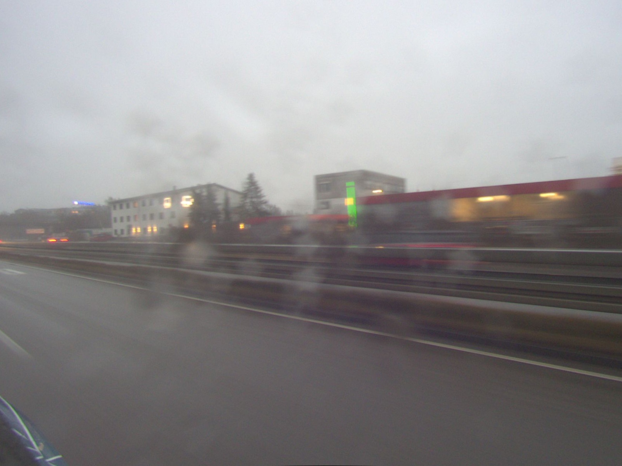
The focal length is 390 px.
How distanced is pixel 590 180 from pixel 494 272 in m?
33.6

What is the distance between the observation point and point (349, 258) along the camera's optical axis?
301 inches

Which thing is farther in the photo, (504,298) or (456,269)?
(456,269)

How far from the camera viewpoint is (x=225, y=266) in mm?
10139

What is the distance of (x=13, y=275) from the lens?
17.1m

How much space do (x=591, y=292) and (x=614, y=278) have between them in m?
0.82

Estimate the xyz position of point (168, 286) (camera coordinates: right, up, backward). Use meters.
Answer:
(-4.16, -1.51, -11.61)

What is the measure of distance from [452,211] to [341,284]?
57.5 ft

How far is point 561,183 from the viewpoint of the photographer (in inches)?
1316

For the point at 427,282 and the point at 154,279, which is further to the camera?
the point at 154,279

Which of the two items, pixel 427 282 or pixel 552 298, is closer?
pixel 552 298

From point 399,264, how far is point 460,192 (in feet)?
117

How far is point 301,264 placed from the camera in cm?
879

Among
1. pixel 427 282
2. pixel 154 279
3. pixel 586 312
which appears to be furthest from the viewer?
pixel 154 279

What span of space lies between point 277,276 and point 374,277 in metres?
2.66

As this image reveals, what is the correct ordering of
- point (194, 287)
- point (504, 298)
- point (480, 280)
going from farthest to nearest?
point (194, 287)
point (480, 280)
point (504, 298)

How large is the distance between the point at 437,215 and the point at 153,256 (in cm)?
1451

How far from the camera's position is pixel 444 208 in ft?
75.4

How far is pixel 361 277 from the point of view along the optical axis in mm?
7128

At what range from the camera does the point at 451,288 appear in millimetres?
5950

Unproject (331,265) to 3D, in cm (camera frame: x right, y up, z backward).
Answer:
(42, -64, -802)

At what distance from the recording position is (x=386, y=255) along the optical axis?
697 centimetres

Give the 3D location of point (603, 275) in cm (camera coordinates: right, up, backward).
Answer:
(393, -56, -503)
